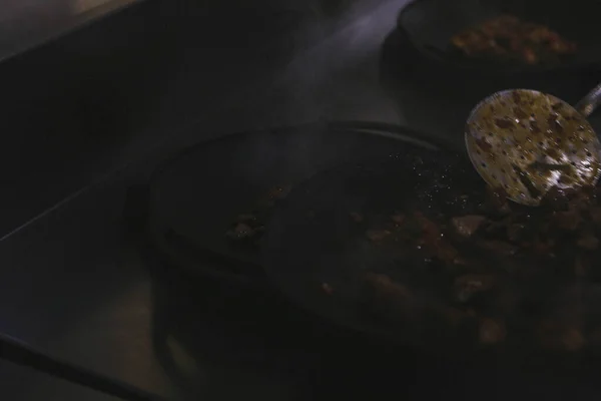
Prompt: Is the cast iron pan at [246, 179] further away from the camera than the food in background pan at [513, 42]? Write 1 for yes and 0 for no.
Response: 0

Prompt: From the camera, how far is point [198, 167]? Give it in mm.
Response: 845 millimeters

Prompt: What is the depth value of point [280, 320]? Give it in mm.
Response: 719 millimeters

